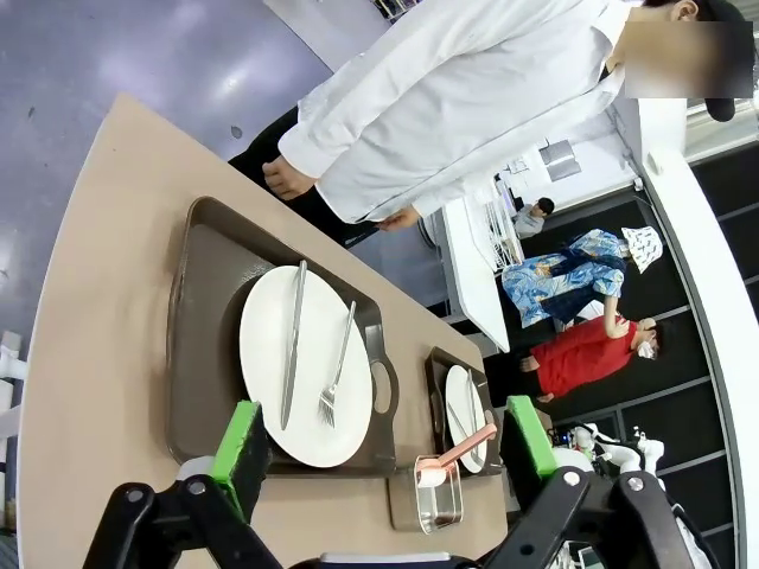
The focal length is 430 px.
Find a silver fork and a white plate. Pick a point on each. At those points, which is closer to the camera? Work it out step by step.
Silver fork: at (327, 394), depth ≈ 54.5 cm
White plate: at (320, 445), depth ≈ 48.9 cm
Depths: 48.9 < 54.5
Closer to the camera: white plate
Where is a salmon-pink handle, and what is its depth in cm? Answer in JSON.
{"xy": [489, 432], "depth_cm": 63.9}
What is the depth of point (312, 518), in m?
0.456
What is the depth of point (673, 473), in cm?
363.5
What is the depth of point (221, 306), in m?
0.446
